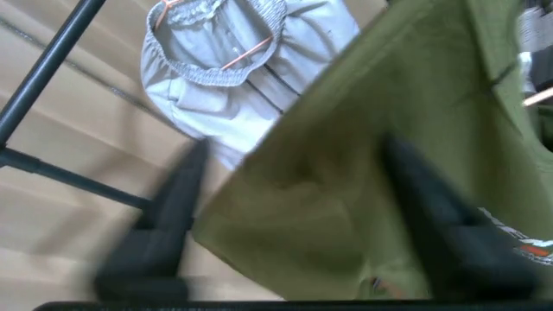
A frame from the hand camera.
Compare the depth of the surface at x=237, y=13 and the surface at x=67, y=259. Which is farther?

The surface at x=67, y=259 is further.

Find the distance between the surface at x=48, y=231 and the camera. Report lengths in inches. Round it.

Roughly 26 inches from the viewpoint.

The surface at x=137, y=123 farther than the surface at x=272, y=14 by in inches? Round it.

About 11 inches.

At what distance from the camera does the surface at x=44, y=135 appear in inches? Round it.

Somewhere near 24 inches.

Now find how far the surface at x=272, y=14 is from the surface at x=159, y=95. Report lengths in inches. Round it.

About 13 inches apart.

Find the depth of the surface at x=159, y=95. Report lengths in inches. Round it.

Approximately 25 inches.

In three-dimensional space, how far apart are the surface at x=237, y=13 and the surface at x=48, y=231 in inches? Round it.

Around 26 inches, point to point.

